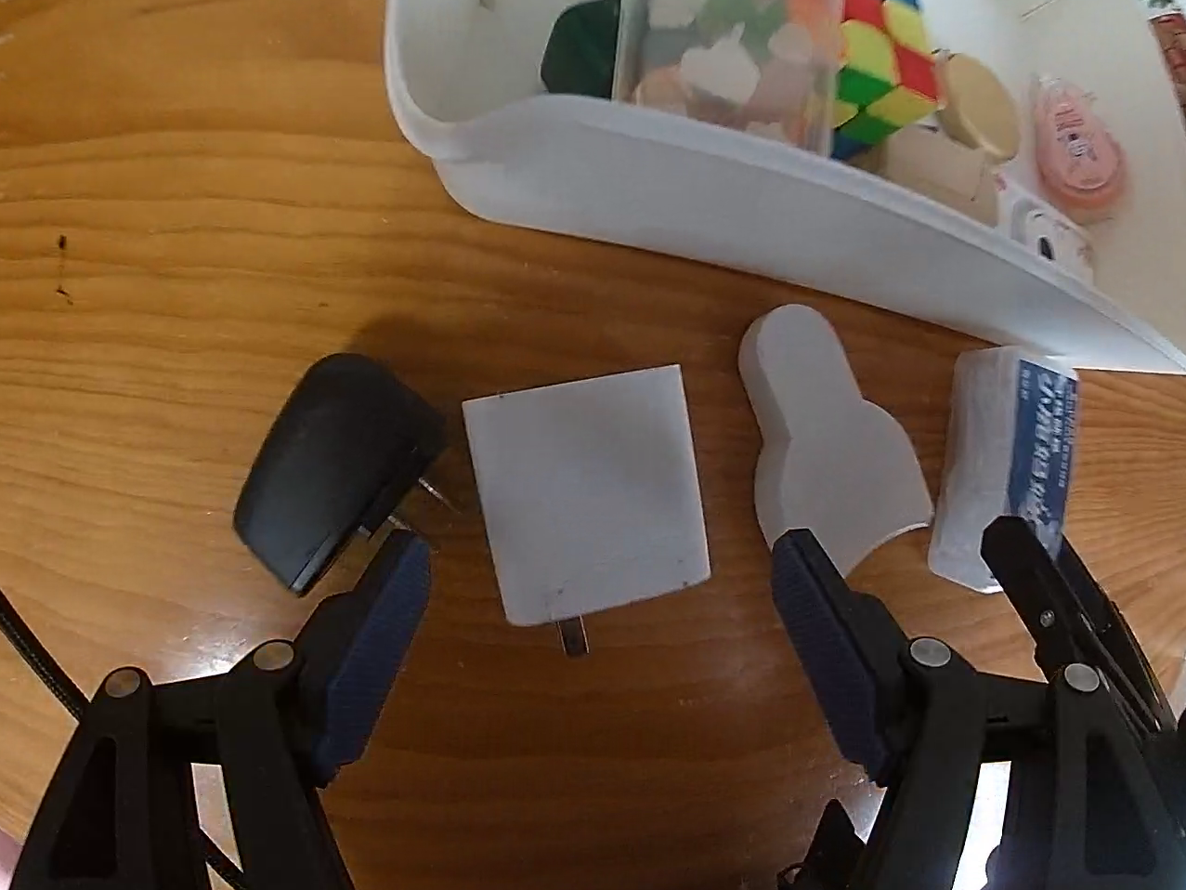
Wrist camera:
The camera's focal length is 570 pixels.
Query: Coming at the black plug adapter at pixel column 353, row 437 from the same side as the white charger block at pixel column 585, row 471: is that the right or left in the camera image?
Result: right
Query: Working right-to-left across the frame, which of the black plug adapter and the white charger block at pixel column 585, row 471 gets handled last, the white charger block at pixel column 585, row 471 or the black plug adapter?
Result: the black plug adapter
